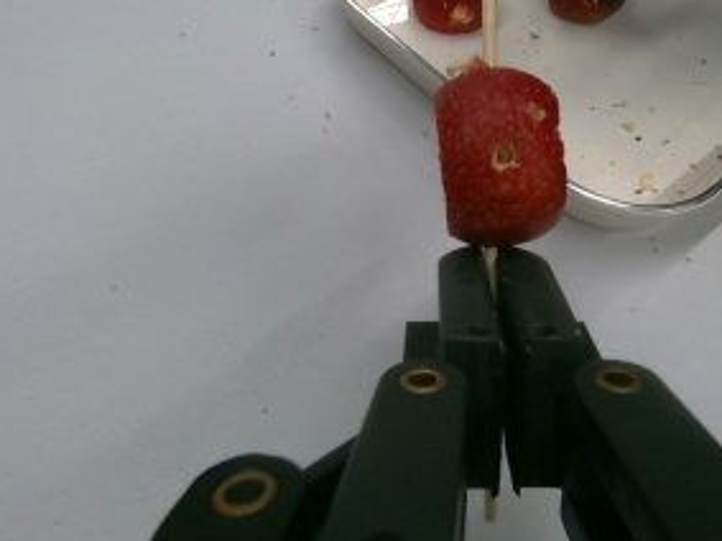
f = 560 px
Operator: Guess how far the spot at (486,223) is from the lens. Answer in cm. Reply in plain English.
Robot: Relative to the camera, the spot at (486,223) sits at a depth of 8.9 centimetres.
Operator: how far away is the spot at (547,363) from the camera in this shot
Answer in cm. Reply in plain English.
Robot: From where the picture was taken, the spot at (547,363) is about 7.1 centimetres away.
Operator: Report the depth value at the spot at (49,187). Answer in cm. Reply in plain English.
Robot: The camera sees the spot at (49,187) at a depth of 16.5 centimetres.
